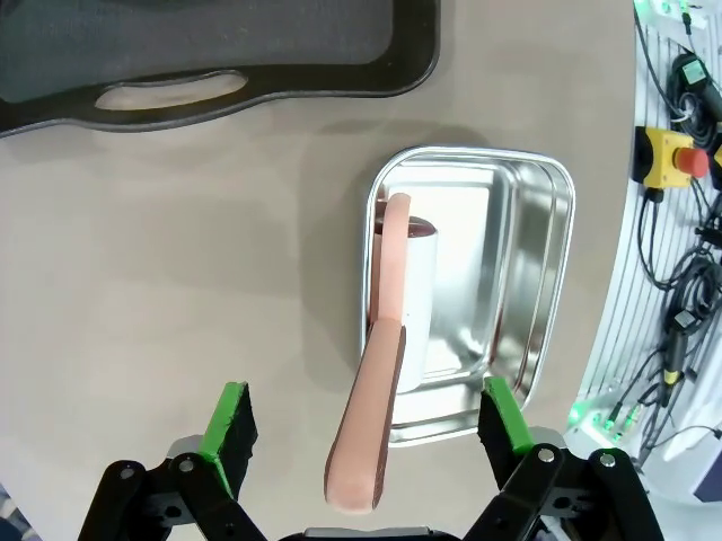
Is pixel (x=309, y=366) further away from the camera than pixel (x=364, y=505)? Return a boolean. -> True
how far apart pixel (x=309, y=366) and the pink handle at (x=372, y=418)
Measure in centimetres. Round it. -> Around 15 cm.
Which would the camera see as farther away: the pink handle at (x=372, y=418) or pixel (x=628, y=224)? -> Pixel (x=628, y=224).
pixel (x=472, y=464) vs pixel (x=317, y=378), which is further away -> Pixel (x=472, y=464).
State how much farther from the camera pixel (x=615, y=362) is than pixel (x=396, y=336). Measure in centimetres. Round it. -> Around 40 cm.
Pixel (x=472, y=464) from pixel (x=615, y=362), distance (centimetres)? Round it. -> Around 40 cm.
